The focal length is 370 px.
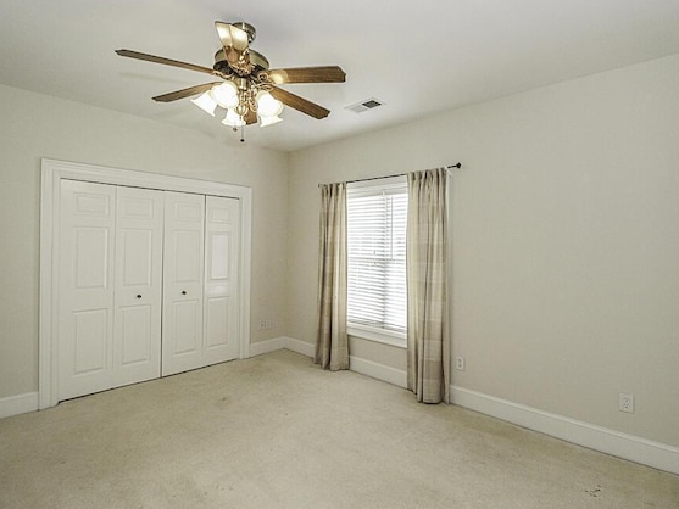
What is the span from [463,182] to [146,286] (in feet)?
11.2

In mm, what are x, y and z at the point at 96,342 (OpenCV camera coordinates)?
(-2381, 867, 3644)

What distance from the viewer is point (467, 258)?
3448mm

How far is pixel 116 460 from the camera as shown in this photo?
2484mm

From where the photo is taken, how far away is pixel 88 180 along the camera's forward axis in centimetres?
355

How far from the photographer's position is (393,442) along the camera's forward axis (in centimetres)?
278

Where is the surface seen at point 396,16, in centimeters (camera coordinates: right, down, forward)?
(33, -136, 213)

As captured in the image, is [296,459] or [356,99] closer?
[296,459]

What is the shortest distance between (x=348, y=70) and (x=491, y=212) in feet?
5.60

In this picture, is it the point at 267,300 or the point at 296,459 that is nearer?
the point at 296,459

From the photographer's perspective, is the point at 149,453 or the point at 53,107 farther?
the point at 53,107

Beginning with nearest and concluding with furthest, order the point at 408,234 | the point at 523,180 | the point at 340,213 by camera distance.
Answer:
1. the point at 523,180
2. the point at 408,234
3. the point at 340,213

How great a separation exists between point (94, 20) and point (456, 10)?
2.10 metres

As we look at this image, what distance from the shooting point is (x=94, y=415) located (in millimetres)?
3132

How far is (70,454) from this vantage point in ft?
8.35

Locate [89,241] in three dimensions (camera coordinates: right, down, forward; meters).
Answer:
(-2.41, -0.12, 3.58)

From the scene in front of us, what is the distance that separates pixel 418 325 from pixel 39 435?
3.23m

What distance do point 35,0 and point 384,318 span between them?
371 cm

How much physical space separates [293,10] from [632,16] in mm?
1888

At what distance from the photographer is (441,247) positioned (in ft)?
11.5

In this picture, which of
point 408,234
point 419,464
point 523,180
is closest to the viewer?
point 419,464

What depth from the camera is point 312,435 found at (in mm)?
2868

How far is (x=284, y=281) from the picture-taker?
5.29 meters
